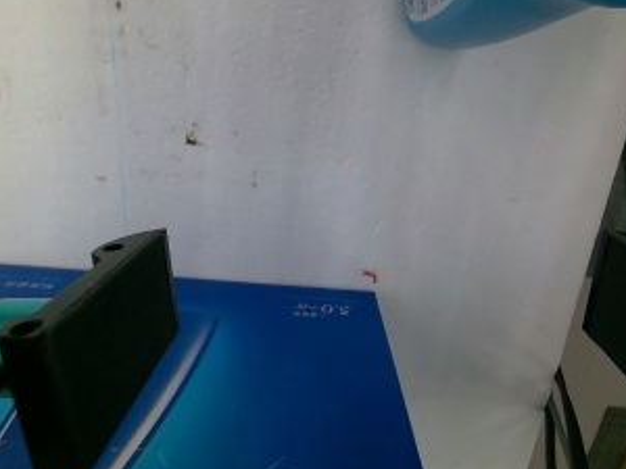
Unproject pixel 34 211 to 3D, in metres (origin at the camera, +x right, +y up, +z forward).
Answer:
(-0.163, 0.013, 0.274)

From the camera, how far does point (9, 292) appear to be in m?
0.251

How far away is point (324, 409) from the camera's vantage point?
18.6 cm

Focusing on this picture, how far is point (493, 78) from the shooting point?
250 mm

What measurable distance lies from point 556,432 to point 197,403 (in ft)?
0.831

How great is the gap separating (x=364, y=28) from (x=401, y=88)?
1.49 inches

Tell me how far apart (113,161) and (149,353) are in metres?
0.201

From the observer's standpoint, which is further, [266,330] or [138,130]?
[138,130]

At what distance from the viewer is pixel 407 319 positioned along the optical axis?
0.983ft

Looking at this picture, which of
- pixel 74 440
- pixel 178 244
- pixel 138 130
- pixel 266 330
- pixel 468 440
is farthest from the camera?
pixel 468 440

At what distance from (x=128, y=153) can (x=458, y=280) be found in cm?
21.5

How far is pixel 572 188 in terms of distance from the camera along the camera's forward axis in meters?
0.271

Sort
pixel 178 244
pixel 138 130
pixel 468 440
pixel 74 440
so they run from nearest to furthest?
pixel 74 440 → pixel 138 130 → pixel 178 244 → pixel 468 440

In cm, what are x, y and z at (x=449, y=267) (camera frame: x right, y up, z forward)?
(8.8, -2.2, 28.8)

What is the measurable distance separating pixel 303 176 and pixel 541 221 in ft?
0.501

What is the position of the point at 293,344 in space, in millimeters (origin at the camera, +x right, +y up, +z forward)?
(-10, -55, 227)

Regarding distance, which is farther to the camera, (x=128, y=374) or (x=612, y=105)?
(x=612, y=105)

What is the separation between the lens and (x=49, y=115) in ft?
0.842

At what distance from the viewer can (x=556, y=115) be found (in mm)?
257

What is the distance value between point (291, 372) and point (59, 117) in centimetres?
18.8

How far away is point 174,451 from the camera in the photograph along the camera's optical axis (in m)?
0.162

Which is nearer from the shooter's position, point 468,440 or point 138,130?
point 138,130

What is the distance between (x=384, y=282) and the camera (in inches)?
11.44
